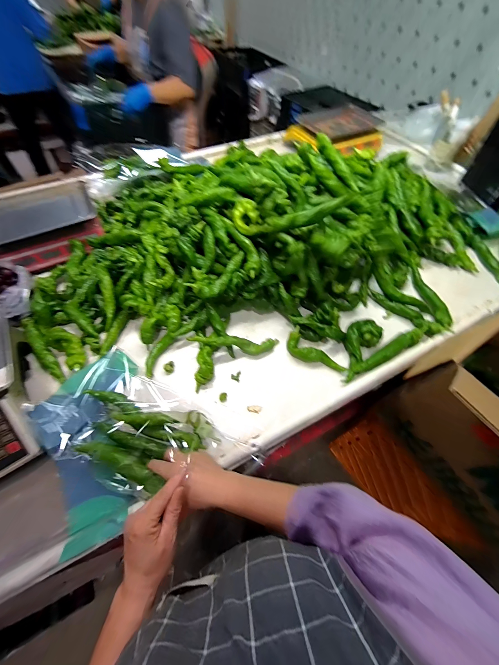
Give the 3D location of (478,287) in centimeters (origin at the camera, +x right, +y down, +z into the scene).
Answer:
(67.0, -13.2, 75.3)

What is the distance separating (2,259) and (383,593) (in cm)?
98.5

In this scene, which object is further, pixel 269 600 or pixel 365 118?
pixel 365 118

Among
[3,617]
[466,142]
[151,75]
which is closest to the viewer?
[3,617]

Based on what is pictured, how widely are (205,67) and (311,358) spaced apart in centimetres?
262.9

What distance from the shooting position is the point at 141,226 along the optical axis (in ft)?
2.63

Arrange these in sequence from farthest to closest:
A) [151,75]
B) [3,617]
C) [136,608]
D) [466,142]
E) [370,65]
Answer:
[370,65] > [151,75] > [466,142] > [3,617] > [136,608]

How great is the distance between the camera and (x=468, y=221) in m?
0.84

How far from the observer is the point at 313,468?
3.998ft

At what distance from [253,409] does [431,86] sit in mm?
1867

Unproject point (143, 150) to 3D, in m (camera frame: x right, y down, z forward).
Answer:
(-0.415, -0.708, 1.001)

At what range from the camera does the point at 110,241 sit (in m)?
0.71

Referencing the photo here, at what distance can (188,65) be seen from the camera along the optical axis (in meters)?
1.25

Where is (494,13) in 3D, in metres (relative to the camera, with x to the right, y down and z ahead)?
(0.999, -1.301, 1.048)

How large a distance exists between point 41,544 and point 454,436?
78.2 centimetres

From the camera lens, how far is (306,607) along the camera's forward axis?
0.20 metres

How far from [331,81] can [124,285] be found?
2106 mm

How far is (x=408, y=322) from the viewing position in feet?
2.17

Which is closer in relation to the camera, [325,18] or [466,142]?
[466,142]

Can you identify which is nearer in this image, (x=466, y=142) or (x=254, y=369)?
(x=254, y=369)

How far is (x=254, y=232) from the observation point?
1.979 ft

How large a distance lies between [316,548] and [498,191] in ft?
3.94

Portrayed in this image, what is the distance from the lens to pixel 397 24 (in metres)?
1.35
